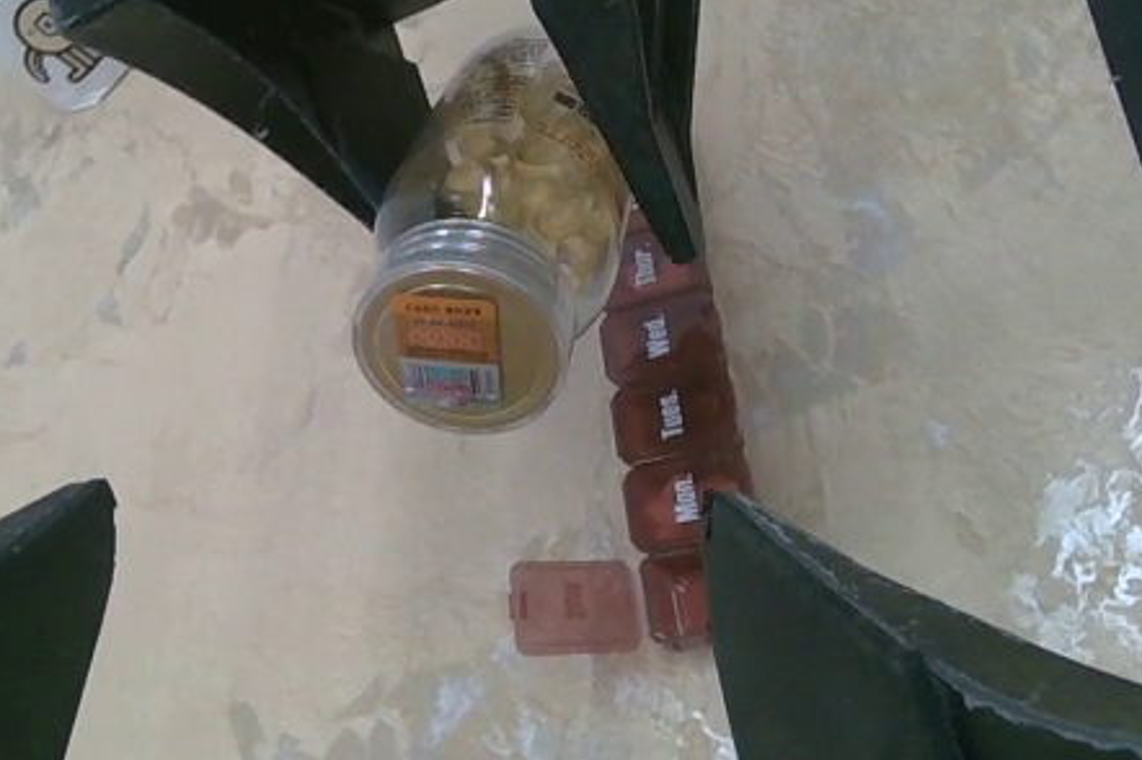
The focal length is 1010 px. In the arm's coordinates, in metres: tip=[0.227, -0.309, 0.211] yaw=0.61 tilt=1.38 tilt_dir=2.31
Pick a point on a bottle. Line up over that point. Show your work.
Bottle: at (499, 223)
Going straight down, the gripper lands at: (782, 708)
Error right in the picture: about 0.008 m (measured parallel to the ground, though from here the point appears left of the landing spot)
Error up in the picture: about 0.059 m
Picture right, in the arm's axes = (cos(yaw), sin(yaw)) = (cos(0.61), sin(0.61)) = (0.820, 0.573)
Picture up, in the arm's axes = (-sin(yaw), cos(yaw)) = (-0.573, 0.820)
Move = error right * picture right + error up * picture up = 0.008 * (0.820, 0.573) + 0.059 * (-0.573, 0.820) = (-0.027, 0.053) m
New position = tip + move = (0.227, -0.309) + (-0.027, 0.053) = (0.200, -0.256) m
Length of the move = sqrt((-0.027)^2 + 0.053^2) = 0.059 m
Lined up before moving (within 0.02 m)? 0.059 >= 0.02, so no
